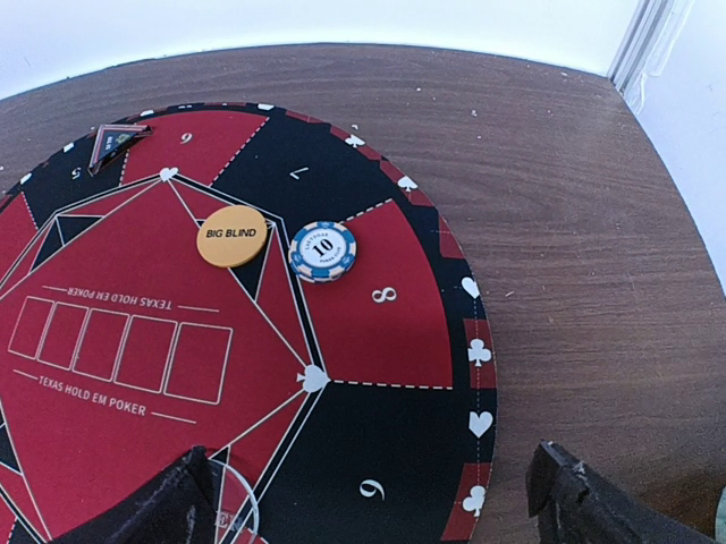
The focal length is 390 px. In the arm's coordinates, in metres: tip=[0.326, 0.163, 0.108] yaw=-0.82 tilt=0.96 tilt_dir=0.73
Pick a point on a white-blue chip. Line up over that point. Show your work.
White-blue chip: pixel (321, 255)
Going straight down, the gripper lands at: (370, 478)
Gap right in the picture: about -0.028 m
Gap up in the picture: about 0.126 m
Picture right, in the arm's axes = (cos(yaw), sin(yaw)) = (cos(-0.82), sin(-0.82)) = (0.682, -0.731)
Picture up, in the arm's axes = (-sin(yaw), cos(yaw)) = (0.731, 0.682)
Move = gap right * picture right + gap up * picture up = -0.028 * (0.682, -0.731) + 0.126 * (0.731, 0.682) = (0.073, 0.106) m
Goal = tip + move = (0.326, 0.163) + (0.073, 0.106) = (0.399, 0.269) m
Length of the move = sqrt(0.073^2 + 0.106^2) = 0.129 m
Lined up to begin with (within 0.02 m)? 0.129 >= 0.02, so no
